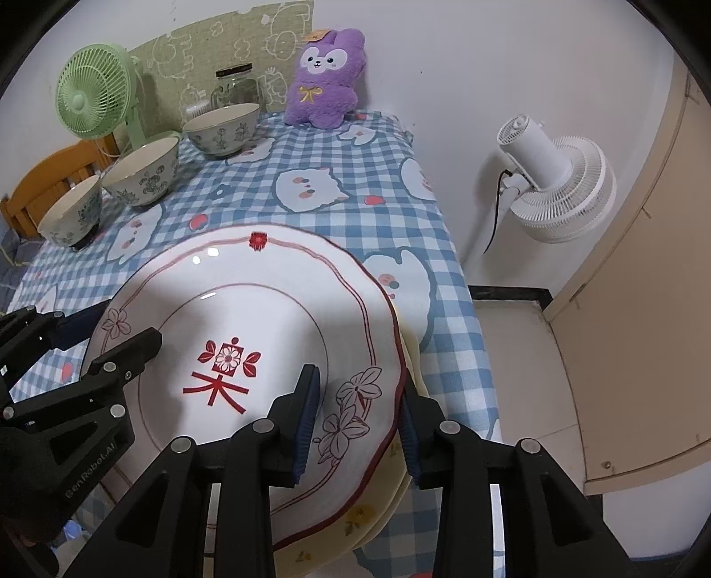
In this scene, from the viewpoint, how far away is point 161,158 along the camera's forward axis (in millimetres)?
230

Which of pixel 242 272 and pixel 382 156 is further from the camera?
pixel 382 156

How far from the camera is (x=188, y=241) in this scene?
5.81 inches

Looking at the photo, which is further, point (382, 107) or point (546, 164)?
point (382, 107)

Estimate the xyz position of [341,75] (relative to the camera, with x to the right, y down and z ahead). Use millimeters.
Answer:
(-20, -394, 347)

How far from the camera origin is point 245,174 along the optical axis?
0.31 metres

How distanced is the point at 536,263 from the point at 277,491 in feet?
3.82

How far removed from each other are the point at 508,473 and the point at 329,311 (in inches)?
4.05

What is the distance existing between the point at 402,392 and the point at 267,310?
0.09m

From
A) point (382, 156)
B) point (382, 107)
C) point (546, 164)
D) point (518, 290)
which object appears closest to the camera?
point (382, 156)

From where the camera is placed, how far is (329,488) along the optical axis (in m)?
0.09

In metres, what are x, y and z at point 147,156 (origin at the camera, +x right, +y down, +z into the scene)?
(-0.302, -0.218, 0.272)

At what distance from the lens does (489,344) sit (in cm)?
100.1

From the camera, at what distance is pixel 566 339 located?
3.038 feet

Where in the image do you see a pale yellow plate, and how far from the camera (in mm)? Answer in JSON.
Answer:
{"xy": [382, 511], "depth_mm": 92}

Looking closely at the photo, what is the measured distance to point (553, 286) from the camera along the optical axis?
1038mm

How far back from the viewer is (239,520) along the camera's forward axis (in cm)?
4.2

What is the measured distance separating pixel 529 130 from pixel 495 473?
0.54 m

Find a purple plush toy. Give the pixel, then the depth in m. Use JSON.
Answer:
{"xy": [327, 82], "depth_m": 0.351}
